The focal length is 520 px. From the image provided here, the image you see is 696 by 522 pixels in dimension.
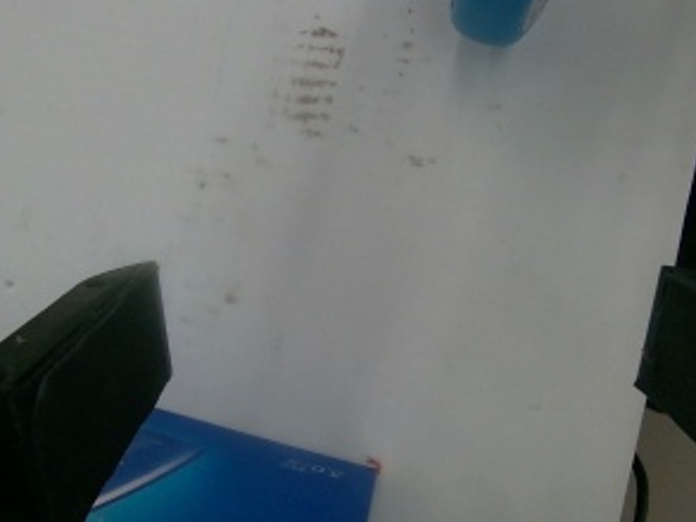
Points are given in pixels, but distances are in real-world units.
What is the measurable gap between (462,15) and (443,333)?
0.580ft

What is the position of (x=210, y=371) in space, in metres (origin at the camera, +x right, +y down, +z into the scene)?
(-0.087, 0.070, 0.325)

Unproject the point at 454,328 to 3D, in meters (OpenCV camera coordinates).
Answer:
(0.065, 0.041, 0.311)

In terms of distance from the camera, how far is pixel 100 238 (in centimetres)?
34.0

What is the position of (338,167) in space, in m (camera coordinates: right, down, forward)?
(-0.006, -0.059, 0.326)

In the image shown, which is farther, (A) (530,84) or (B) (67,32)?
(B) (67,32)

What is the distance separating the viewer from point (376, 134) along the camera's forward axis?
1.065ft

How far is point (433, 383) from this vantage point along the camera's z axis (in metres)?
0.31

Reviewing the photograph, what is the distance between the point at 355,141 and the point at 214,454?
0.20 metres

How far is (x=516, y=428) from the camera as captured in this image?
304 millimetres

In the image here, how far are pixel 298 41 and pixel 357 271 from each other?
154 mm

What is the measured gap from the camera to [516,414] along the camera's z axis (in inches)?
11.98

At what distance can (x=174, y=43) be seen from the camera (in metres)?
0.34

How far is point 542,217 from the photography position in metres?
0.31

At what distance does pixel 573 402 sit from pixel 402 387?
0.331 feet

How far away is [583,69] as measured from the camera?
1.030ft

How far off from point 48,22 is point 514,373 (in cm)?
38.6

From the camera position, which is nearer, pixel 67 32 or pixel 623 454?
pixel 623 454

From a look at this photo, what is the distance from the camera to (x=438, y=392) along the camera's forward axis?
0.31m

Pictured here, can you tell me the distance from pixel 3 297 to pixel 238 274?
0.16 meters
